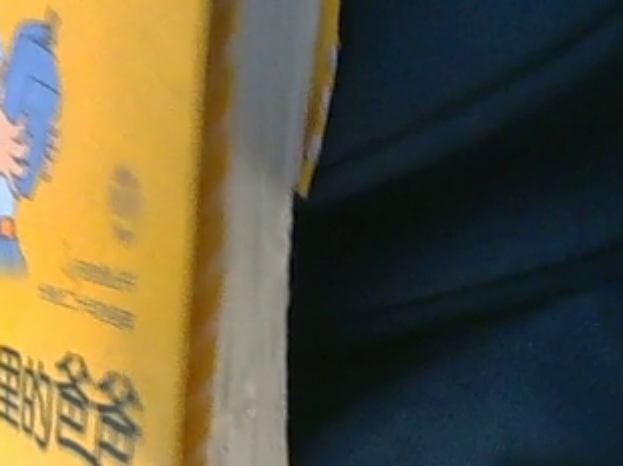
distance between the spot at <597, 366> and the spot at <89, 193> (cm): 7
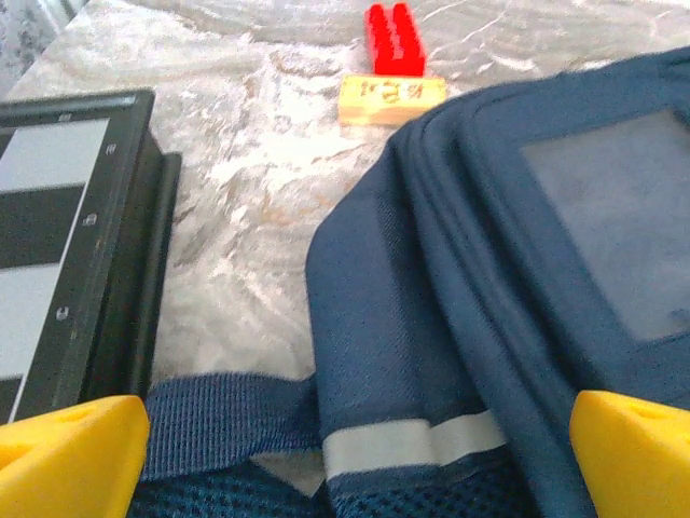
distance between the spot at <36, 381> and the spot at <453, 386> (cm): 12
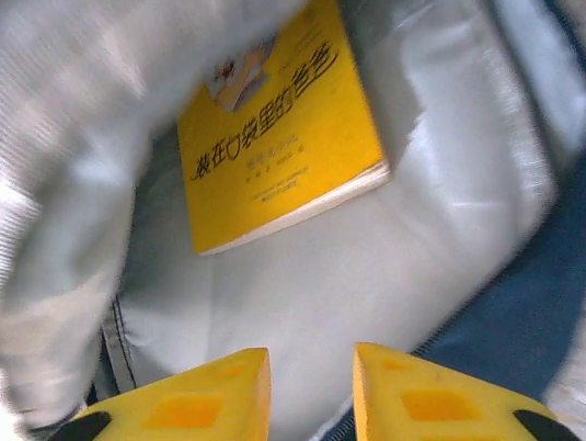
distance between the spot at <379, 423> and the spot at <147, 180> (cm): 29
